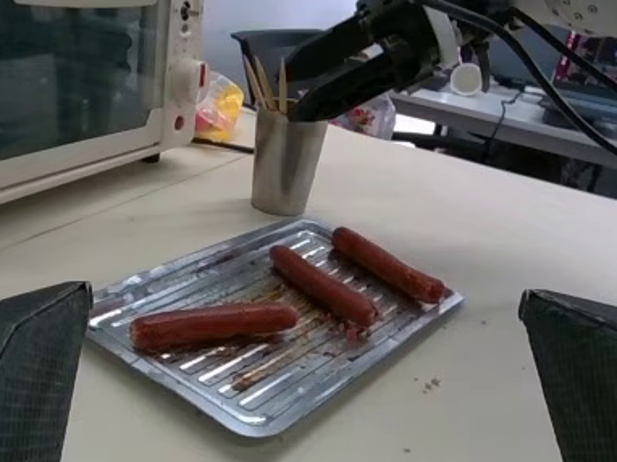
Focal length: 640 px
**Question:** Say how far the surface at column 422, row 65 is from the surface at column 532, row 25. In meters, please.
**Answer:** Straight line: 0.073 meters.

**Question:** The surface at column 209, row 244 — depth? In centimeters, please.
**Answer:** Approximately 46.4 centimeters.

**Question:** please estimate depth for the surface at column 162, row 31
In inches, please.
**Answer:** It's roughly 21.5 inches from the lens.

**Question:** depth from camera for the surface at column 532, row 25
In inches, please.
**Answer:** Looks like 16.4 inches.

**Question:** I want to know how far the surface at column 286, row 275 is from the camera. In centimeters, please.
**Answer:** That's 41.2 centimeters.

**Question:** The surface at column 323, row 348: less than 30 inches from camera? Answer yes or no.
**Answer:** Yes

